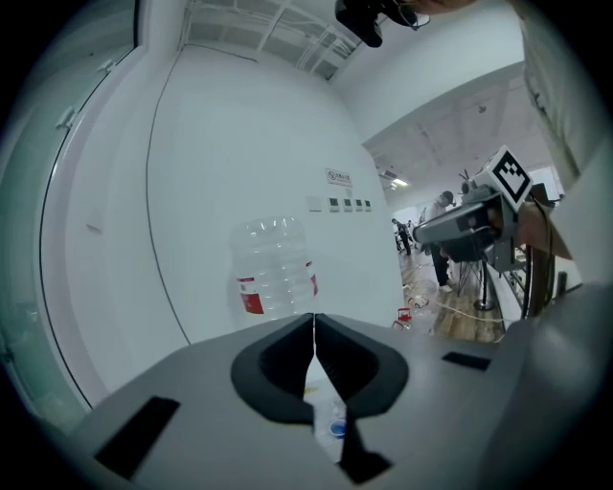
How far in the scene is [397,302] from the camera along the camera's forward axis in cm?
122.5

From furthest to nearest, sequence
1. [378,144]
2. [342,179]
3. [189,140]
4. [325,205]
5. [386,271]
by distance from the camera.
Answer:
[378,144]
[386,271]
[342,179]
[325,205]
[189,140]

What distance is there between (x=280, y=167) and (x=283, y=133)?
275 millimetres

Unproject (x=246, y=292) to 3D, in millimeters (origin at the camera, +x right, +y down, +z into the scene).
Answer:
(-163, 127, 354)

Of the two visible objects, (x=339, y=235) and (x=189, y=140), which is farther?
(x=339, y=235)

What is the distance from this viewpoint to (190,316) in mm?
410

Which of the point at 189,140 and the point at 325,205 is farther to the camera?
the point at 325,205

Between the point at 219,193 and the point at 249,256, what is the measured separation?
1.251ft

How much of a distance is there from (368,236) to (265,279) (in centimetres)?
92.4

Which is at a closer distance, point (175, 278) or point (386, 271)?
point (175, 278)

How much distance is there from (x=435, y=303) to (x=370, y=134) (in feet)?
7.941

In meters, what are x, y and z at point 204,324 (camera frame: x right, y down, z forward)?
(-0.392, 0.305, 0.433)

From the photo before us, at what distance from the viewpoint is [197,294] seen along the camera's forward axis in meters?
0.442

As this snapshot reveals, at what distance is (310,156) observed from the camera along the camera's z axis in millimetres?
853

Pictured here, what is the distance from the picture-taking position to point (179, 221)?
17.12 inches

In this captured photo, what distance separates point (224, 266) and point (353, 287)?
0.755 meters

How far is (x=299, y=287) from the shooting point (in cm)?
37.2

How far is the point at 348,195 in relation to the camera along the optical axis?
99.7 cm

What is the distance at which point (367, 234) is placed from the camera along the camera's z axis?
3.462 ft

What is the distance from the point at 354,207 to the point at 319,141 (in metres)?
0.559

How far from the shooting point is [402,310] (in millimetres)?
1080

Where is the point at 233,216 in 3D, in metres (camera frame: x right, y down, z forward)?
(-0.314, -0.115, 0.557)

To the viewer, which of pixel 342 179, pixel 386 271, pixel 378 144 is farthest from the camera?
pixel 378 144
